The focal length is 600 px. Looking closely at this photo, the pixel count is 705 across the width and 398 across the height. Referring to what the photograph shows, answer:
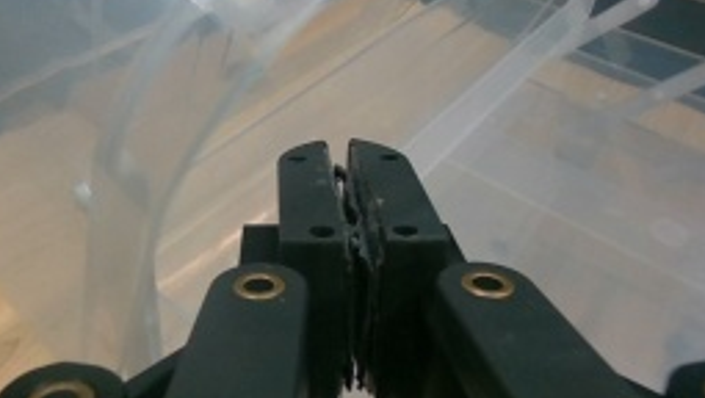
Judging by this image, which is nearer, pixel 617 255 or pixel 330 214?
pixel 330 214

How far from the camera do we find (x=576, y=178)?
446 millimetres

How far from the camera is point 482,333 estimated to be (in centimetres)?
6.9

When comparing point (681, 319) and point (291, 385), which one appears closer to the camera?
point (291, 385)

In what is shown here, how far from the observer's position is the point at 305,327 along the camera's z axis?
0.070 m

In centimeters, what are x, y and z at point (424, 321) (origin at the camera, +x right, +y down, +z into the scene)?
(1.0, 1.7, 8.6)

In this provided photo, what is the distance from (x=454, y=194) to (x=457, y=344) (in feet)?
1.147

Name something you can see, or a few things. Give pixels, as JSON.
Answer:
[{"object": "lid", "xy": [125, 78]}]

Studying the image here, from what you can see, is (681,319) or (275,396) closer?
(275,396)

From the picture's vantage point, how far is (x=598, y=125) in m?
0.488

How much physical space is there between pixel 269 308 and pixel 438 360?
0.025 m

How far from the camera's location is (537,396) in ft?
0.196

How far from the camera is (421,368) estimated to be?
90 millimetres

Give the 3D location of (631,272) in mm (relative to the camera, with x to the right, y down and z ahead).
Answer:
(175, 46, 396)

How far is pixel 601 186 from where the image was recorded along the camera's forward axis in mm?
444

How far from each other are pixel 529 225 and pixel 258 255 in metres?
0.340

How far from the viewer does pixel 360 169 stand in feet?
0.367
